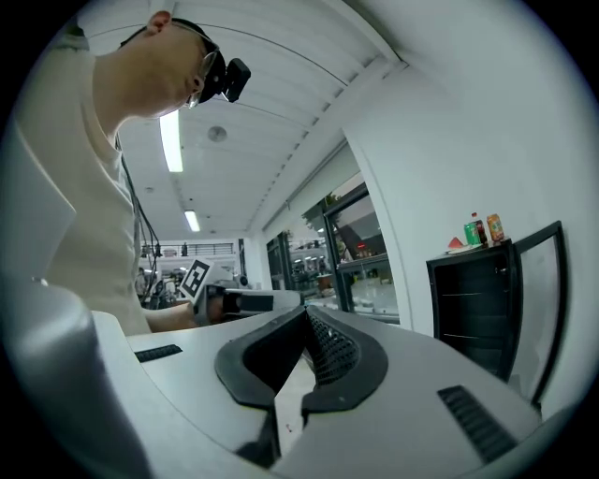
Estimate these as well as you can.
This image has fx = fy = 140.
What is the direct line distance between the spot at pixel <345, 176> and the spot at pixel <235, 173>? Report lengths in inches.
About 73.7 in, straight-line.
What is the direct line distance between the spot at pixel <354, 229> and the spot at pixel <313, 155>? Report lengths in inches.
About 45.0 in, straight-line.
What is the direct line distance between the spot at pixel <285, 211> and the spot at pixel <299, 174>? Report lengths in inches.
About 40.1 in, straight-line.
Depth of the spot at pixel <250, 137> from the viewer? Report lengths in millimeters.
Roughly 1604 mm from the viewpoint.
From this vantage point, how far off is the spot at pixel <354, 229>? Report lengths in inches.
I'd estimate 66.9 in.
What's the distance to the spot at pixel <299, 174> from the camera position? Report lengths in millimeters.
Approximately 2141 mm.
